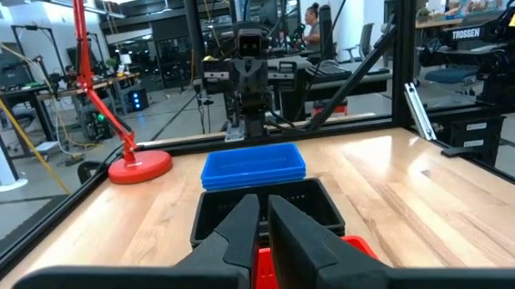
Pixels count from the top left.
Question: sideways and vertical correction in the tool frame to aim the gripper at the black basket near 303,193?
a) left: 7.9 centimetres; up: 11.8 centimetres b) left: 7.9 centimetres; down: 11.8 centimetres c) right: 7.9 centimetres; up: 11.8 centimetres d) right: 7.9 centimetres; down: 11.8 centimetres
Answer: d

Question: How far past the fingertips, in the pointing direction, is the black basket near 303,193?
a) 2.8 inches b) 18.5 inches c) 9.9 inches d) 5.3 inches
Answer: c

